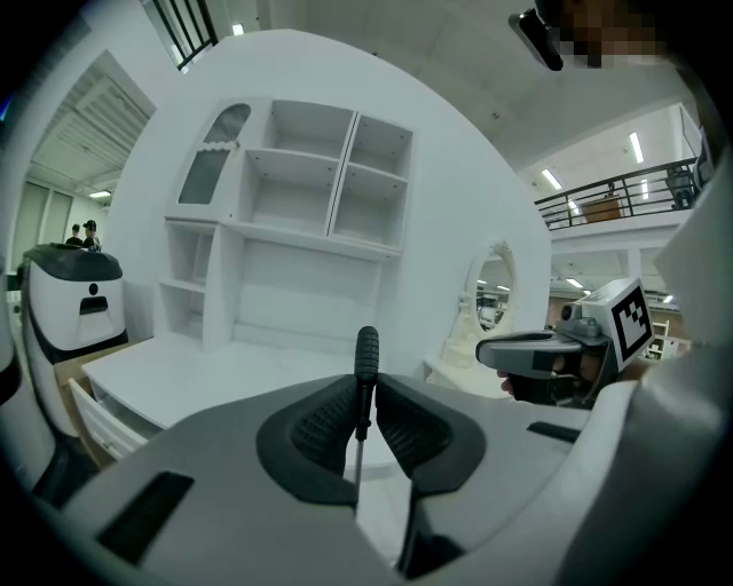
Question: Need the farther of the screwdriver @ (x=364, y=356) and the spot at pixel (x=422, y=375) from the camera.
Answer: The spot at pixel (x=422, y=375).

Question: What distance separates the spot at pixel (x=432, y=346) from the camera in cm? A rough figure will do. Write numbers in words.
Answer: One hundred four centimetres.

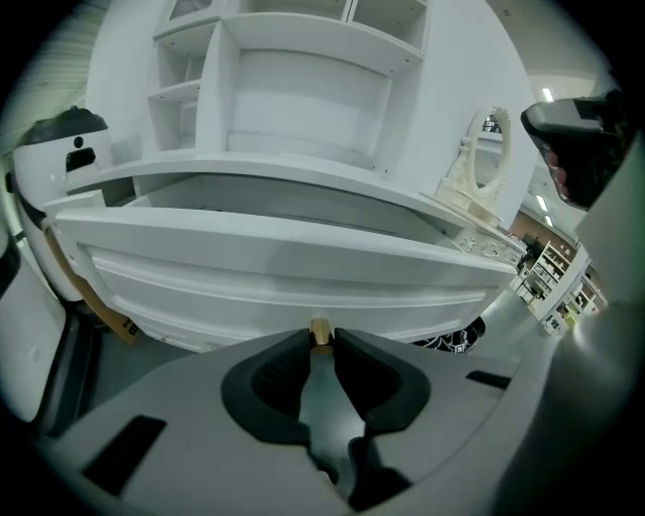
Question: Need the farther of the spot at pixel (x=297, y=140) and the spot at pixel (x=400, y=129) from the camera.
Answer: The spot at pixel (x=297, y=140).

Question: What distance separates the spot at pixel (x=315, y=152) from the camera in cm? A rough figure will do. Write numbers in words.
Answer: Sixty-four centimetres.

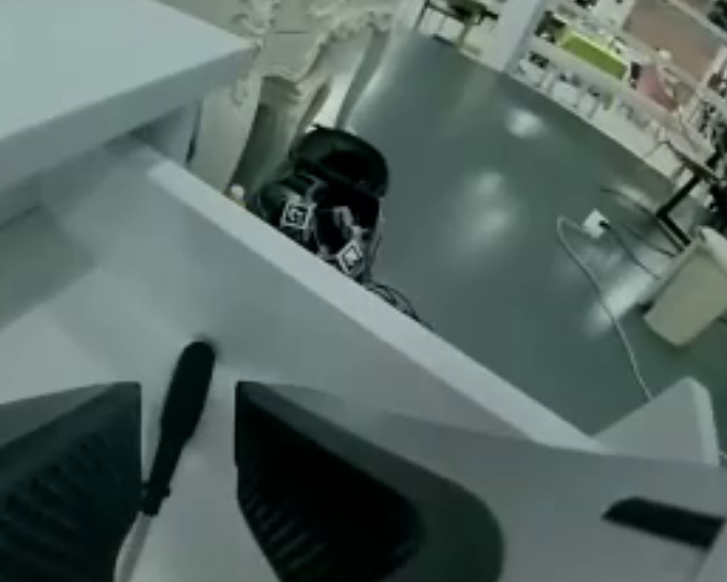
Question: Need the farther of the spot at pixel (x=24, y=326) and the spot at pixel (x=420, y=255) from the camera.
Answer: The spot at pixel (x=420, y=255).

Question: What distance separates the screwdriver @ (x=185, y=391) from the camera in cm? A rough figure will do. Write numbers in words.
Answer: Eighteen centimetres.

